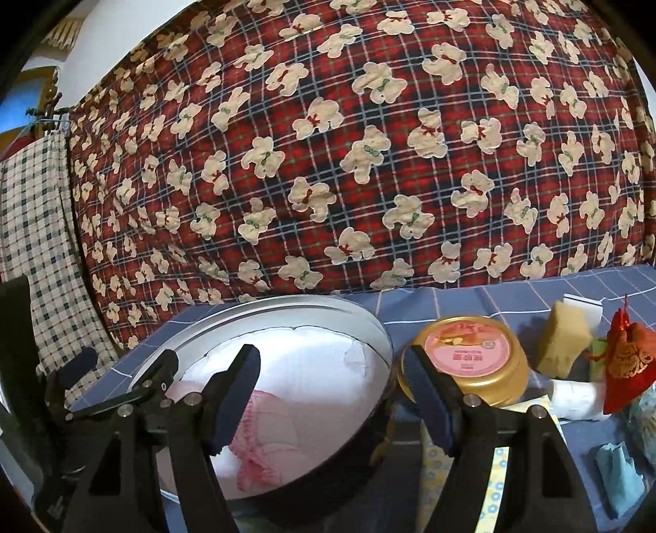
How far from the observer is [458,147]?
0.29 m

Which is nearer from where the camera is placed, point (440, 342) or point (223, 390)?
point (223, 390)

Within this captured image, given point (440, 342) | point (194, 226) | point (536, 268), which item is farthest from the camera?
point (194, 226)

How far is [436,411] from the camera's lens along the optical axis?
0.07m

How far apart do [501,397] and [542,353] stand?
0.09m

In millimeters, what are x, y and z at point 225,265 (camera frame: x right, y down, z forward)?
(-205, -34, 460)

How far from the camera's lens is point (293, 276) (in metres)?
0.44

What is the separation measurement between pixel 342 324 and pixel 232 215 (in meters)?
0.27

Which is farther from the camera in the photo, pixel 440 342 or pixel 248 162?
pixel 248 162

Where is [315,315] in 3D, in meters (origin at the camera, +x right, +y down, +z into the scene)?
(-0.020, 0.042, 0.323)

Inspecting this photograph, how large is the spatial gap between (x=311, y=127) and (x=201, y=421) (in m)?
0.37

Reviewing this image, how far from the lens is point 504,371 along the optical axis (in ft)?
0.48

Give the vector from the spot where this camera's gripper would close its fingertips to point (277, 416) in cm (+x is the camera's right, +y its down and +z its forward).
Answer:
(-4.2, 6.6, 4.2)

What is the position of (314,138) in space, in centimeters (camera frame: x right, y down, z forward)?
(-2.4, -20.9, 32.2)

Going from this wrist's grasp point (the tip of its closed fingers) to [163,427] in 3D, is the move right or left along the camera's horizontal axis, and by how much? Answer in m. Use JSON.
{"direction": "left", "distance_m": 0.057}

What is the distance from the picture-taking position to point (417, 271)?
0.40 metres

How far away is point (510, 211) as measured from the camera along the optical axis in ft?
1.05

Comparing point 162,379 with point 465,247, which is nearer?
point 162,379

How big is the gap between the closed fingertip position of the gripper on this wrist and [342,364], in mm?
152

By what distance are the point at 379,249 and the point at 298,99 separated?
10.53 inches

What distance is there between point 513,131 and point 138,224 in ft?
2.57

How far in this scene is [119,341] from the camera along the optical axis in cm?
64.0

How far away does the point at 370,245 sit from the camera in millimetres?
387

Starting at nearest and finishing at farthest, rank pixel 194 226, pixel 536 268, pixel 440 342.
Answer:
pixel 440 342 → pixel 536 268 → pixel 194 226

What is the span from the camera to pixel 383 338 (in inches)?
8.16

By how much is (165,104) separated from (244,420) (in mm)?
585

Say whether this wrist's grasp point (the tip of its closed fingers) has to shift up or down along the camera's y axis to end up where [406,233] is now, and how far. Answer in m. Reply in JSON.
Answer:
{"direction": "up", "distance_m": 0.112}
